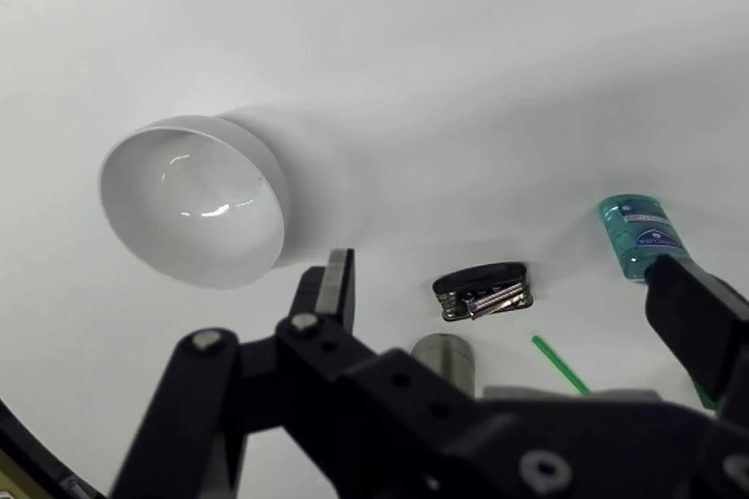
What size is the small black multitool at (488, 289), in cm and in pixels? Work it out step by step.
True size ≈ 8.6 cm
Opposite edges: (438, 300), (529, 281)
Size in the image = √((529 − 438)² + (300 − 281)²) = 93 px
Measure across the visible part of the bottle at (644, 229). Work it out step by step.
True size ≈ 5.1 cm
Opposite edges: (613, 248), (667, 217)
Size in the image = √((667 − 613)² + (248 − 217)²) = 62 px
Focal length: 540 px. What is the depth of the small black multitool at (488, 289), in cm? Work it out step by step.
Depth = focal length × true size / size in the image = 540 × 8.6 / 93 = 49.9 cm
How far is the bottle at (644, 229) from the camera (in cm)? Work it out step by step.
Depth = focal length × true size / size in the image = 540 × 5.1 / 62 = 44.4 cm
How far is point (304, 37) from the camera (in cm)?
41.6
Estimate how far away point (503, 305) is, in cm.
50.0
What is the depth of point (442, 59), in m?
0.411
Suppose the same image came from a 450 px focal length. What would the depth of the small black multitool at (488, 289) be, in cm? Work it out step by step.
Depth = focal length × true size / size in the image = 450 × 8.6 / 93 = 41.6 cm
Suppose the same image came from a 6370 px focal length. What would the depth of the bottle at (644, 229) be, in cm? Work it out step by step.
Depth = focal length × true size / size in the image = 6370 × 5.1 / 62 = 524.0 cm
